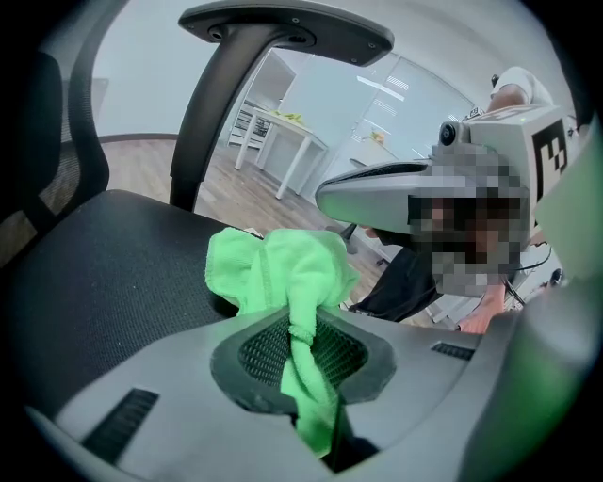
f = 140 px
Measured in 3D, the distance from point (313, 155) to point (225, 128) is 1.73 meters.
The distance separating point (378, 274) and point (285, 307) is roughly 1.55 meters.
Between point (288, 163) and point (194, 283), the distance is 1.95 meters.
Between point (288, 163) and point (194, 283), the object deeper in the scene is point (288, 163).
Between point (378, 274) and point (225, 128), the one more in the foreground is point (378, 274).
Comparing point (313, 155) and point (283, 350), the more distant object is point (313, 155).
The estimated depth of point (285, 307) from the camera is 0.10 meters.
